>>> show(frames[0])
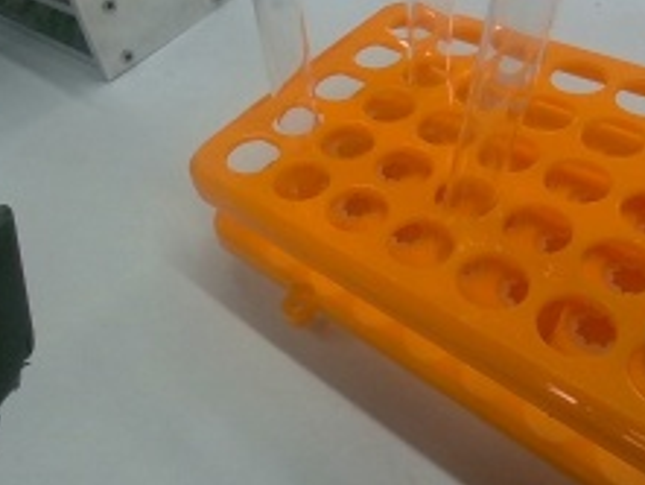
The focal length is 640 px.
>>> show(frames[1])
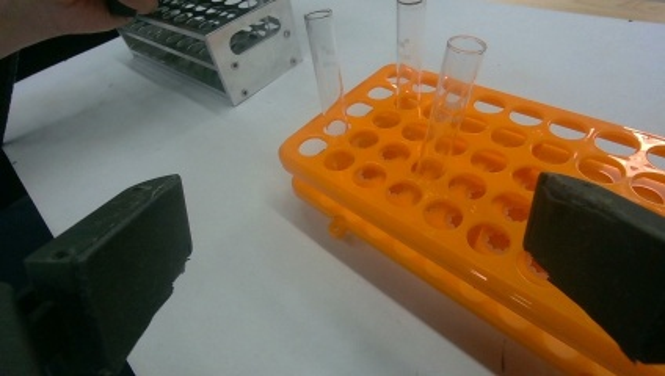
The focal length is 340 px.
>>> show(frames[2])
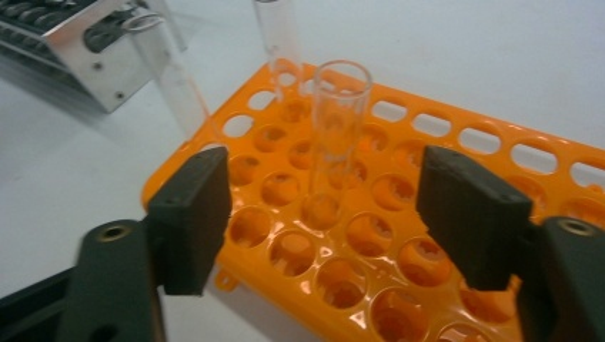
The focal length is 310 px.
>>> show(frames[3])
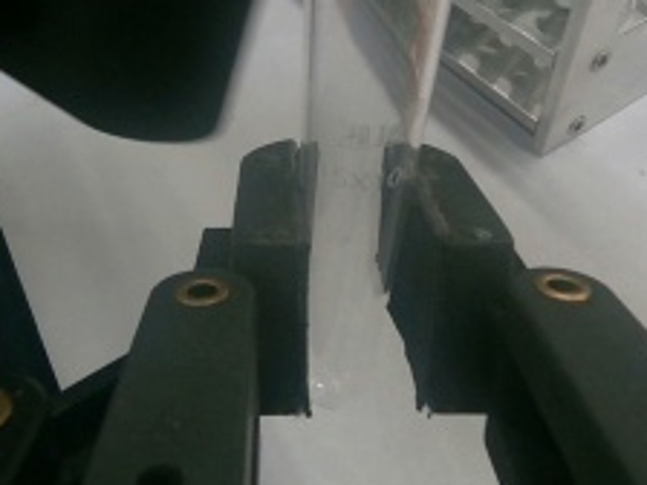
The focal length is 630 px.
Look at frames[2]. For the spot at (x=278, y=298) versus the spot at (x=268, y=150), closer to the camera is the spot at (x=278, y=298).
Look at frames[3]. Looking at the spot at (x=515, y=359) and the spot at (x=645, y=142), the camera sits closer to the spot at (x=515, y=359).
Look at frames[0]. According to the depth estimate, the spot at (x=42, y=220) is 274mm from the camera.
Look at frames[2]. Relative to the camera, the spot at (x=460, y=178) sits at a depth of 77mm.
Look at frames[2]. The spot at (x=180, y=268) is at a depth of 69mm.
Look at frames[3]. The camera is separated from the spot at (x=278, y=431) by 186mm.
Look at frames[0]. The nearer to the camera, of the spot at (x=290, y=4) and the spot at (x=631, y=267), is the spot at (x=631, y=267).
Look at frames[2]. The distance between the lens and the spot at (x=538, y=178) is 126mm.
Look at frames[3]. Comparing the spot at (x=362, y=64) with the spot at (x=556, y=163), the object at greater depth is the spot at (x=556, y=163).
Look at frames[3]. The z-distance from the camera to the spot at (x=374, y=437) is 183mm.
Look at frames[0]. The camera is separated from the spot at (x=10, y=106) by 337mm.
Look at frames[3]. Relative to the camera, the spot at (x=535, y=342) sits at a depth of 67mm.
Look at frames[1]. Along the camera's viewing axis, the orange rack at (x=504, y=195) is 163mm out.
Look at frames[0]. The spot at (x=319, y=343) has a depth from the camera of 216mm.
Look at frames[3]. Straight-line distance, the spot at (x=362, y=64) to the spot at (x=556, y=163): 187mm.
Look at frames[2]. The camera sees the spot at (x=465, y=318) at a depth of 101mm.
